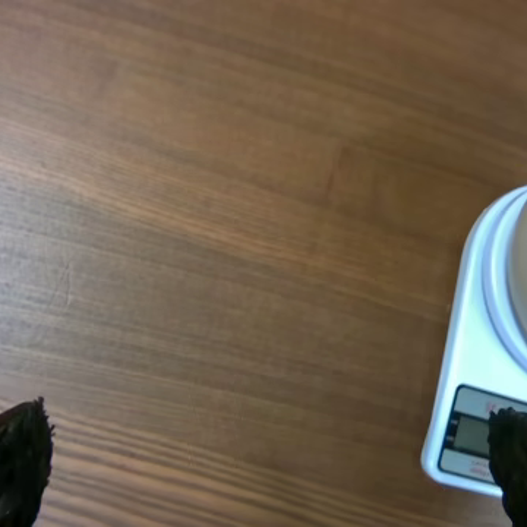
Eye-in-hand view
**Question:** Left of the end effector or right of it, where's the white scale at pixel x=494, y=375?
**Answer:** right

**Question:** If the gripper moves 9.4 cm in the direction it points, is it still short of the white scale, or not?
**Answer:** Yes.

